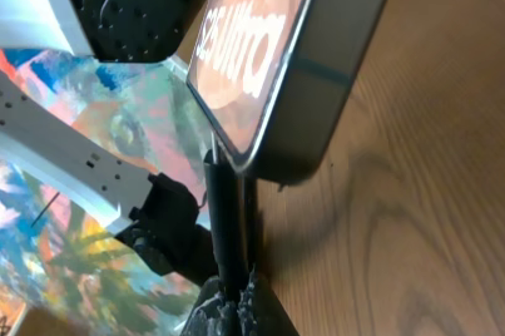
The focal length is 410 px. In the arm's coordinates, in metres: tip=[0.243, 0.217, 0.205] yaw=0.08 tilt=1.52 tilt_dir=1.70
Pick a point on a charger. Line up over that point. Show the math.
Charger: pixel (221, 210)
Going straight down, the gripper lands: below the image
Error right in the image ≈ 0.018 m
Error up in the image ≈ 0.007 m
Image right, in the arm's axes = (cos(yaw), sin(yaw)) = (cos(0.08), sin(0.08)) = (0.997, 0.080)
Image up, in the arm's axes = (-sin(yaw), cos(yaw)) = (-0.080, 0.997)
Move = error right × image right + error up × image up = 0.018 × (0.997, 0.080) + 0.007 × (-0.080, 0.997) = (0.017, 0.008) m
New position = tip + move = (0.243, 0.217) + (0.017, 0.008) = (0.260, 0.225) m
Distance to move = √(0.017² + 0.008²) = 0.019 m
Lined up before the move (within 0.02 m)? 0.019 < 0.02, so yes
